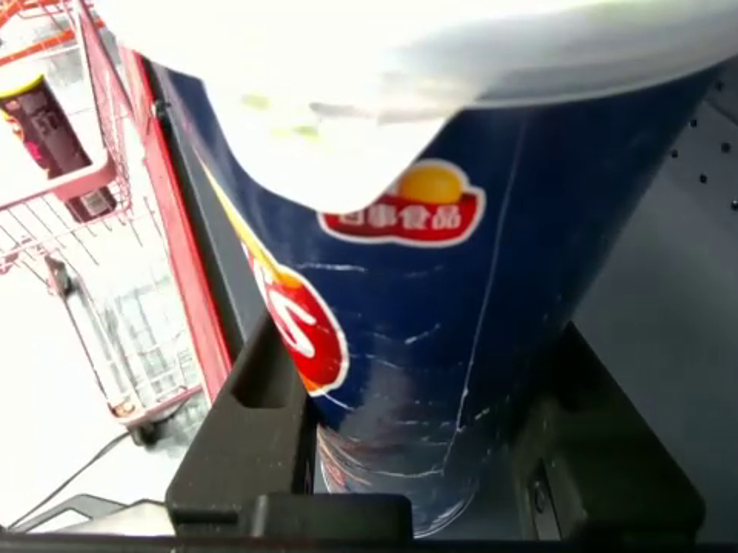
Prompt: What depth would a depth sensor at the camera report for pixel (154,400)? Reply in plain English.
Response: Roughly 112.8 cm.

Prompt: What depth would a depth sensor at the camera report for pixel (69,466)? Reply in plain English.
Response: Roughly 110.2 cm.

Prompt: What depth would a depth sensor at the camera report for the maroon can at pixel (34,112)? Reply in plain English.
Response: Roughly 60.7 cm.

